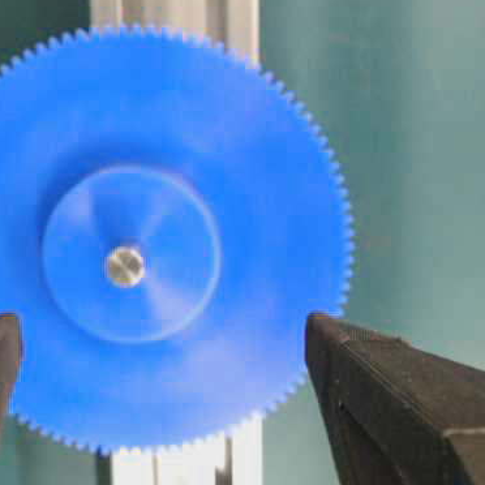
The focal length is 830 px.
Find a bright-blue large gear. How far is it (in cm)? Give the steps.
Position in the image: (138, 138)
Endpoints: (118, 31), (154, 446)
Apparent size = √((154 − 118)² + (446 − 31)²) = 417 px
Real size ≈ 14.7 cm
Distance = focal length × real size / apparent size = 830 × 14.7 / 417 = 29.3 cm
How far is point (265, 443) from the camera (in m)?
0.35
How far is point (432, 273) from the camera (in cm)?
33.9
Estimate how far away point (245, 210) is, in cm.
28.7
